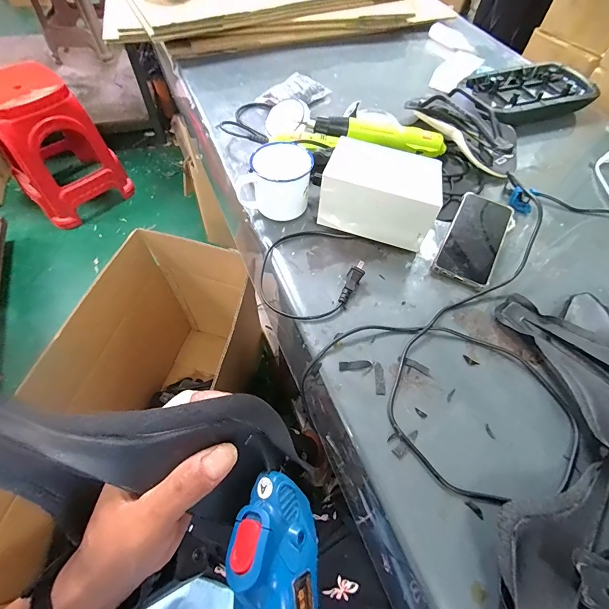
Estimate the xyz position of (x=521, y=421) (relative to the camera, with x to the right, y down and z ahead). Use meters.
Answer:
(0.247, 0.132, 0.390)

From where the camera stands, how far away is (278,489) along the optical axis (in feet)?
0.609

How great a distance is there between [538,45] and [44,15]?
2.554 meters

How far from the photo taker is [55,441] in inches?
6.77

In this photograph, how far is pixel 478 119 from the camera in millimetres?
577

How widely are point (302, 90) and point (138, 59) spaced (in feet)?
4.926

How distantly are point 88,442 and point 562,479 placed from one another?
0.429 metres

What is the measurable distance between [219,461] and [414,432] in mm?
258

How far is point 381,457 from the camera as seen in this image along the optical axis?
36.1cm

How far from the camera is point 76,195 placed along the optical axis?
1.483 m

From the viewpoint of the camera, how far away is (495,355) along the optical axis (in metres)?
0.429

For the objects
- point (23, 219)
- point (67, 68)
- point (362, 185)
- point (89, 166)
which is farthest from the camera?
point (67, 68)

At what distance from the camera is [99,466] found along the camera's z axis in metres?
0.180

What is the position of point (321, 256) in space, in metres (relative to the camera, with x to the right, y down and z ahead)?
(0.025, -0.070, 0.498)

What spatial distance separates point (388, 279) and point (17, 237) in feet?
5.896

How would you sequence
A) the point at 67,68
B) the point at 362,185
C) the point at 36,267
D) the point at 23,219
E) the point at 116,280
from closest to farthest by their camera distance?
the point at 362,185
the point at 116,280
the point at 36,267
the point at 23,219
the point at 67,68

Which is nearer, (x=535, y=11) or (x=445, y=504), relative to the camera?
(x=445, y=504)

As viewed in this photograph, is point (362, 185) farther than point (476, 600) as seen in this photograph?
Yes

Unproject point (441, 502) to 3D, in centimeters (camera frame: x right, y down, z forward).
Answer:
(13.7, 19.8, 34.3)

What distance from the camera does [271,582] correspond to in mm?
164

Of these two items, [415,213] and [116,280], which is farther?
[116,280]

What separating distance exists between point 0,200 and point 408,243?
2.037 meters

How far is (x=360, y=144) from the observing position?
1.616ft
